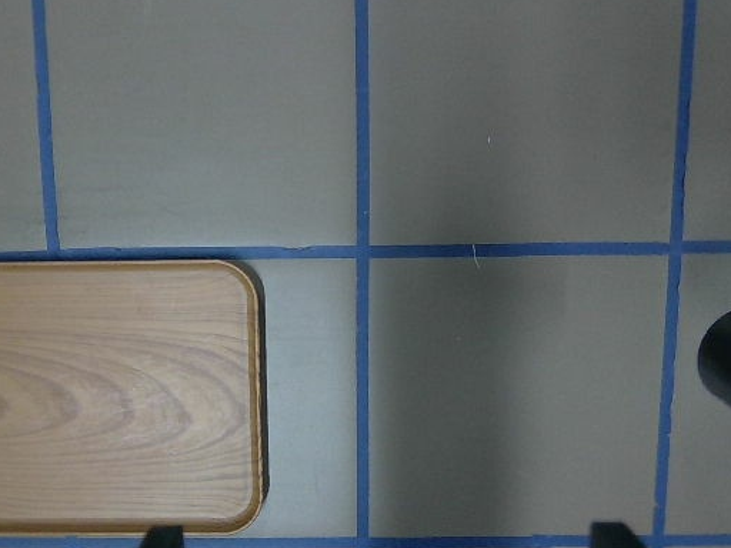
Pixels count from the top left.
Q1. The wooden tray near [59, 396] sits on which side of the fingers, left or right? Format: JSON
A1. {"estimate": "left"}

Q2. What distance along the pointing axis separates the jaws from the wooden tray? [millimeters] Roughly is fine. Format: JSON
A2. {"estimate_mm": 370}

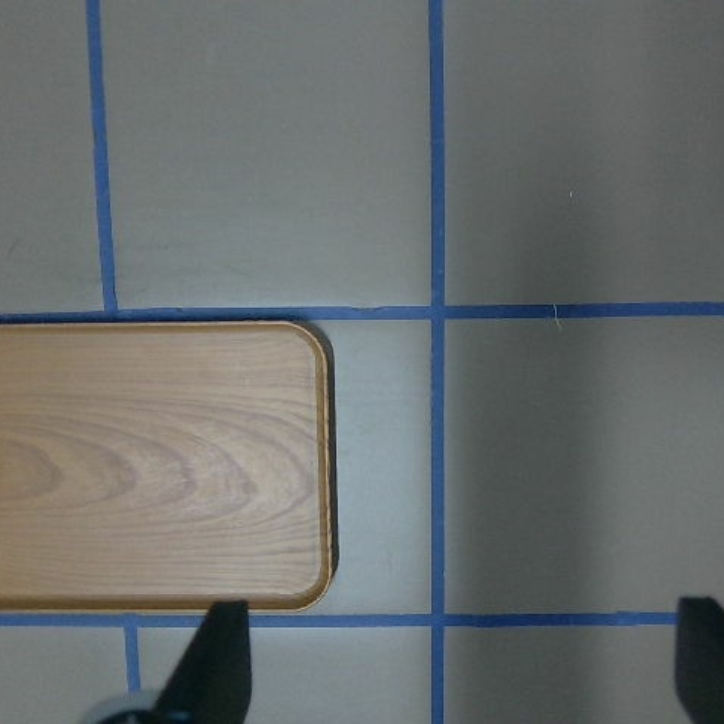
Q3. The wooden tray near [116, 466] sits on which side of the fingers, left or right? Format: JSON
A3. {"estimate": "left"}

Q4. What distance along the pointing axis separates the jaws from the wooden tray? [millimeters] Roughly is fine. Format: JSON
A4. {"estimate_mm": 369}

